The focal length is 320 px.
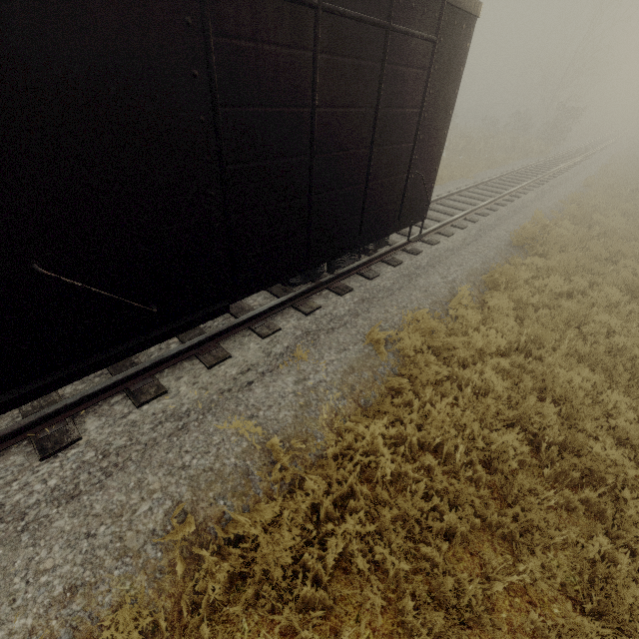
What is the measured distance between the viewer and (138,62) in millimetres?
2432

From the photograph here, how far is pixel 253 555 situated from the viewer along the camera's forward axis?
10.7 ft

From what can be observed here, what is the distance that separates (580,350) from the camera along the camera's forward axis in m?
6.23

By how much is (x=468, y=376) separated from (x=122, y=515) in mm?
5233

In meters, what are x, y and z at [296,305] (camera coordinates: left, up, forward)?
(0.46, 0.28, 6.26)

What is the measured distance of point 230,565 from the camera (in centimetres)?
317

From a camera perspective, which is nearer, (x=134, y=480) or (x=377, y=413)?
(x=134, y=480)

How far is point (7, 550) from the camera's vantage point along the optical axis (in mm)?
3008

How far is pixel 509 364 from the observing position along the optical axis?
6.18 meters

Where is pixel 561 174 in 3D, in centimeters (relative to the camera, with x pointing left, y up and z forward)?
(-1487, 892, 1962)

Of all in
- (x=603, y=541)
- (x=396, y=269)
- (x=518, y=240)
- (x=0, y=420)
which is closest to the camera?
(x=603, y=541)

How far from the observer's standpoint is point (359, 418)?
4.66 m

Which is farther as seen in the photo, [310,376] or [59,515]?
[310,376]

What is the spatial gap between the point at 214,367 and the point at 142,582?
253 cm

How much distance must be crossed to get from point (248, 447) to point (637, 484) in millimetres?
5004

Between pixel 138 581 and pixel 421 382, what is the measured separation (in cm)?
448

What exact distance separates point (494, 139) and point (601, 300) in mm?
26885

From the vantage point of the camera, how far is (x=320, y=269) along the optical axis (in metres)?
6.28

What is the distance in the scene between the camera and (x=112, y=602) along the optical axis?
287 cm

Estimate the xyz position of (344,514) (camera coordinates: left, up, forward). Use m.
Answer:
(-0.31, -2.34, 3.83)

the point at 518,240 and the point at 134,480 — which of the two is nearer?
the point at 134,480

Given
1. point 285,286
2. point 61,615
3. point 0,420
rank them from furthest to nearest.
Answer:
point 285,286 > point 0,420 > point 61,615

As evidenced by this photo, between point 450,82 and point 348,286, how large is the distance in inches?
162
